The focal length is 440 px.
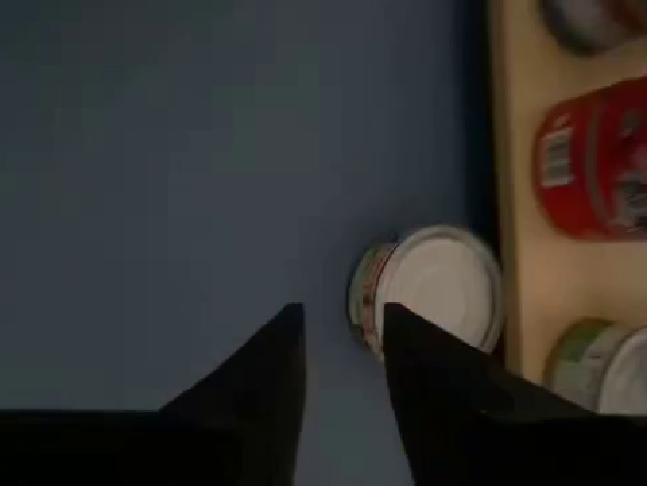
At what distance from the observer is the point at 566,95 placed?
25.7 cm

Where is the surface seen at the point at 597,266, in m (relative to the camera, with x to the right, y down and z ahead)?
(0.162, 0.014, 0.266)

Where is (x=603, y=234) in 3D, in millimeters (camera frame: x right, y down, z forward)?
(145, -5, 233)

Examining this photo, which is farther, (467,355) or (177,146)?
(177,146)

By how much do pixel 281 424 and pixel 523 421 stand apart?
34 millimetres

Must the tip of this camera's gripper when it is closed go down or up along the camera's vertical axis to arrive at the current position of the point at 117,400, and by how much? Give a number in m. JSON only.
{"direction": "down", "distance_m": 0.053}

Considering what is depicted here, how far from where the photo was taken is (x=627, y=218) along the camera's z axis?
0.214m

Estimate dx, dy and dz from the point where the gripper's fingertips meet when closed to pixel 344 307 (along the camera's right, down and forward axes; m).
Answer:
(0.006, 0.016, 0.134)

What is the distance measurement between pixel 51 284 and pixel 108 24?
12.0 cm

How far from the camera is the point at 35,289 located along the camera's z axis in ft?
0.594

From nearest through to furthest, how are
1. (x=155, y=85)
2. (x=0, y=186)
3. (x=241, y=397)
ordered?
(x=241, y=397), (x=0, y=186), (x=155, y=85)

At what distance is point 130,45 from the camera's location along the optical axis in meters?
0.198

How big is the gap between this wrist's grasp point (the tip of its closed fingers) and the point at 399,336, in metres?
0.023

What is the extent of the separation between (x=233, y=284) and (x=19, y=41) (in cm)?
14.2

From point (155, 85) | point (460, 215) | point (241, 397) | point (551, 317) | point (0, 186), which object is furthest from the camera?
point (460, 215)

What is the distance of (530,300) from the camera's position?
0.796 feet

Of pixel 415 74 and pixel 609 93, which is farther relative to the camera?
pixel 415 74

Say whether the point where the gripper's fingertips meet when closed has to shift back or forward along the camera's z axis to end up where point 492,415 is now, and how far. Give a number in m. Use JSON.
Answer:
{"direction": "back", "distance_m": 0.052}

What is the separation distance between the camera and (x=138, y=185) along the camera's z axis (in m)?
0.199

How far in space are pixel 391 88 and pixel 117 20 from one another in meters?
0.148

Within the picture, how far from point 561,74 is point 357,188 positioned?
0.437ft

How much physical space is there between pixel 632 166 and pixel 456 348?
0.571 ft

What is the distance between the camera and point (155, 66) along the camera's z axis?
0.203m

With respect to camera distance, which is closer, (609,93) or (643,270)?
(609,93)

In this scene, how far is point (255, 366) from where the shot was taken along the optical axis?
0.070m

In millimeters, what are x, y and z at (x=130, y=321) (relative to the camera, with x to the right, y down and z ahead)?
(-89, 36, 197)

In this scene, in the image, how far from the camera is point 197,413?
5.5cm
